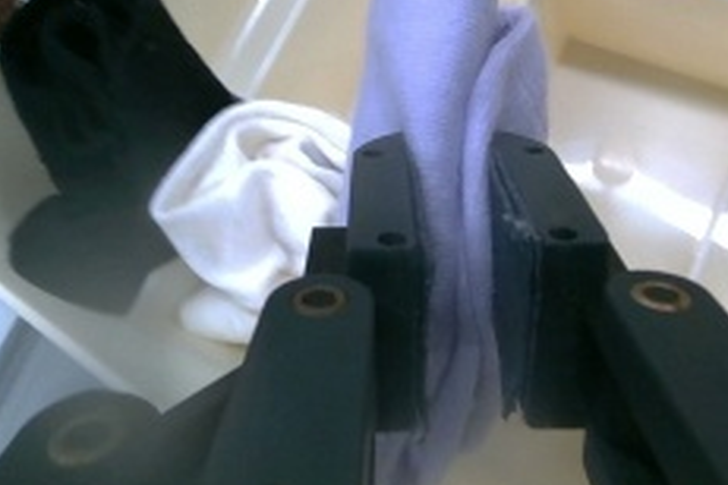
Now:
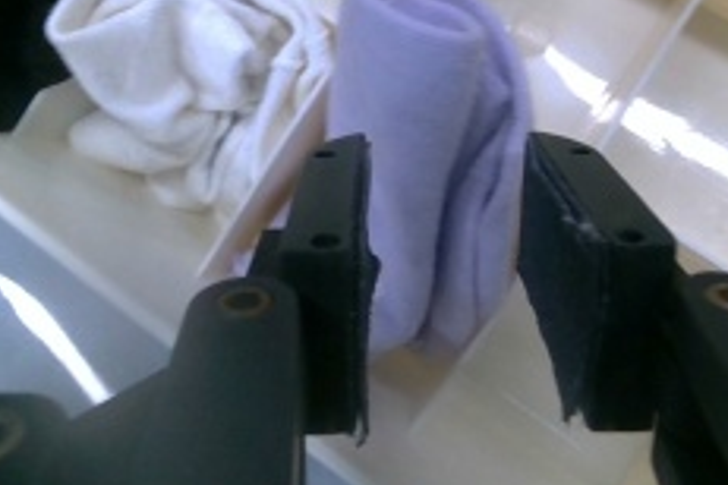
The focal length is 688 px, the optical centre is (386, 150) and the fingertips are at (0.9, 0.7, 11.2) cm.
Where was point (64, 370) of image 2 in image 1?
out of view
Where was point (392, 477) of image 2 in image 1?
out of view
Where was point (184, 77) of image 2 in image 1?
[277, 243]
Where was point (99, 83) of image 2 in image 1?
[199, 256]
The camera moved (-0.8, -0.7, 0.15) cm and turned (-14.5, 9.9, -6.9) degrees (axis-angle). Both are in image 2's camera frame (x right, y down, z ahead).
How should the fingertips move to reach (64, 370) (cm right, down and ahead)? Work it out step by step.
Same point in image 1: out of view, so can't triangulate
Estimated depth ≈ 20.6 cm
Right of the camera = (x − centre x) × depth / focal length = (64 − 386) × 20.6 / 688 = -9.6 cm
Down from the camera = (y − centre y) × depth / focal length = (370 − 150) × 20.6 / 688 = 6.6 cm
From the fingertips = (right, down, depth) − fingertips = (-9.6, 6.6, 20.6) − (0.9, 0.7, 11.2) = (-10.5, 5.9, 9.4) cm
Between the fingers? no
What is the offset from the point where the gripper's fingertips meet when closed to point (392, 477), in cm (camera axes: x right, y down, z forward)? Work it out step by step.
Same point in image 1: out of view, so can't triangulate
Estimated depth ≈ 12.2 cm
Right of the camera = (x − centre x) × depth / focal length = (392 − 386) × 12.2 / 688 = 0.1 cm
Down from the camera = (y − centre y) × depth / focal length = (477 − 150) × 12.2 / 688 = 5.8 cm
From the fingertips = (right, down, depth) − fingertips = (0.1, 5.8, 12.2) − (0.9, 0.7, 11.2) = (-0.8, 5.1, 1.0) cm
Between the fingers? no
